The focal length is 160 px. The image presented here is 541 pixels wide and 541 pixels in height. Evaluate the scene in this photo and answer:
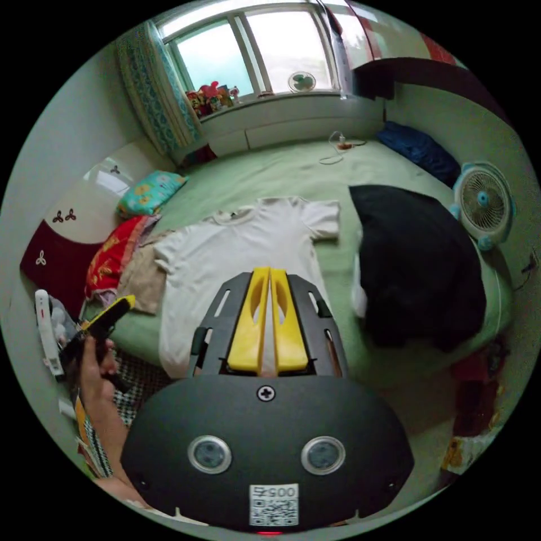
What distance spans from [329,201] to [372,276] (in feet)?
1.252

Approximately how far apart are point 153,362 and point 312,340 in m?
0.628

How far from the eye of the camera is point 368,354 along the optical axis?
10.54 inches

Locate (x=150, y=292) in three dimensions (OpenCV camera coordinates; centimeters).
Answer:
(-46.0, 7.0, 48.8)

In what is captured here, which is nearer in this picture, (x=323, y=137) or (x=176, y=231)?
(x=176, y=231)

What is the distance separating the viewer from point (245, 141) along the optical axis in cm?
123.7

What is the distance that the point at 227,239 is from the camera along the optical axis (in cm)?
54.3

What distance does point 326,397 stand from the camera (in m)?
0.043

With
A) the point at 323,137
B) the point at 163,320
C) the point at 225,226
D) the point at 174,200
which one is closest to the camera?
the point at 163,320

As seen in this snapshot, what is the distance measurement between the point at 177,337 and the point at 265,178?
0.853 meters

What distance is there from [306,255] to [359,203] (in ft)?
0.646

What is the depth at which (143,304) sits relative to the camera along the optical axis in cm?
47.7

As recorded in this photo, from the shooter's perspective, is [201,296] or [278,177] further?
[278,177]

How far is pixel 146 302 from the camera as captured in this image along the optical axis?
0.477 m

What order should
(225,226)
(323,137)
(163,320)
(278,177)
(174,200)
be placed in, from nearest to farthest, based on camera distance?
1. (163,320)
2. (225,226)
3. (278,177)
4. (174,200)
5. (323,137)

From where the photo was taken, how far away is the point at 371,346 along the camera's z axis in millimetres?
273

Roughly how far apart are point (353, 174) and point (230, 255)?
704mm

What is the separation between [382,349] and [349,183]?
25.77 inches

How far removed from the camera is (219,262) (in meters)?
0.496

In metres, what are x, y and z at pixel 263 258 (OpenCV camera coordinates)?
(-0.027, -0.047, 0.460)

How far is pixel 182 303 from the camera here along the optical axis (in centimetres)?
44.9

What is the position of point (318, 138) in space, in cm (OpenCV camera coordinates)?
(43.4, -127.8, 113.3)

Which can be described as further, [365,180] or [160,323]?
[365,180]
